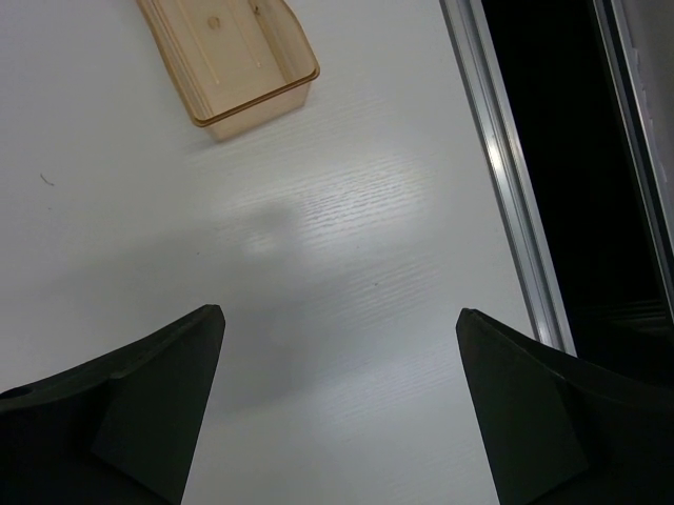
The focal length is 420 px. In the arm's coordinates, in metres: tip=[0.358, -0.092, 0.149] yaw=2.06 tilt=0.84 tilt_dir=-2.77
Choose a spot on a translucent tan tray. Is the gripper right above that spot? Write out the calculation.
Translucent tan tray: pixel (242, 65)
Spot straight below the gripper: (312, 280)
Gap right in the image ≈ -0.048 m
Gap up in the image ≈ 0.155 m
Image right, in the arm's axes = (cos(yaw), sin(yaw)) = (cos(2.06), sin(2.06)) = (-0.470, 0.883)
Image up, in the arm's axes = (-sin(yaw), cos(yaw)) = (-0.883, -0.470)
Move = gap right × image right + gap up × image up = -0.048 × (-0.470, 0.883) + 0.155 × (-0.883, -0.470) = (-0.114, -0.115) m
Target = tip + move = (0.358, -0.092) + (-0.114, -0.115) = (0.244, -0.207) m
Distance to move = √((-0.114)² + (-0.115)²) = 0.162 m
Lined up (within 0.02 m)? 0.162 ≥ 0.02, so no
